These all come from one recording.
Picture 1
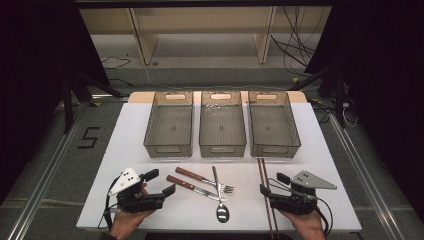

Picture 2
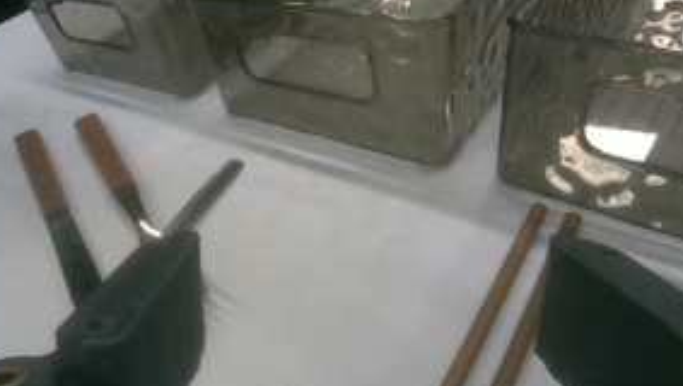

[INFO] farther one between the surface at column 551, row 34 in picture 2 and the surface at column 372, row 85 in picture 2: the surface at column 372, row 85 in picture 2
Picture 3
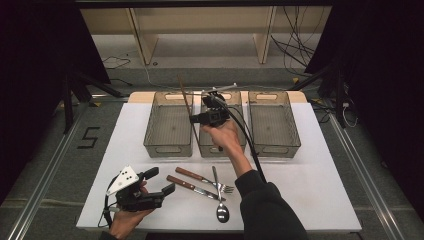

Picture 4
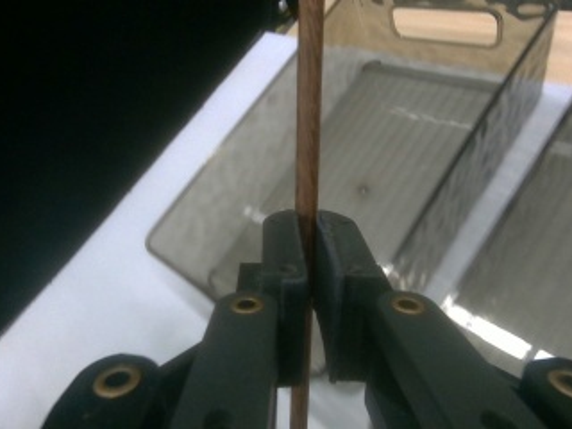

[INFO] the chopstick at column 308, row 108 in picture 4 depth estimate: 8.1 cm
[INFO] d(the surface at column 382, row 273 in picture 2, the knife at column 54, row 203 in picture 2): 17.9 cm
